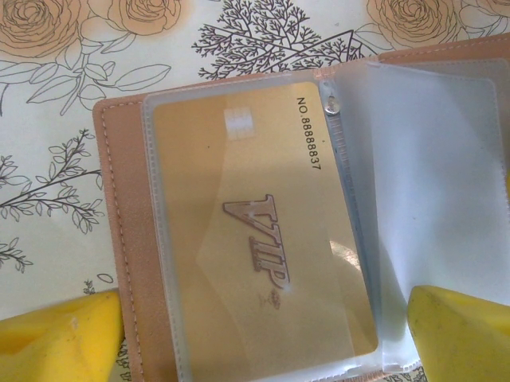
<question>How should the TCP move, along its own three axes, to reach the wallet at pixel (260,211), in centimeters?</question>
<answer>left by 0.1, up by 2.5, forward by 1.3</answer>
<question>The tan card at pixel (264,255) — how far ahead of the fingertips along the approach axis, in centimeters? Digits only.</question>
<answer>0.6</answer>
<question>To get the tan card at pixel (264,255) straight ahead of the gripper, up or down in its camera view?</question>
<answer>up</answer>
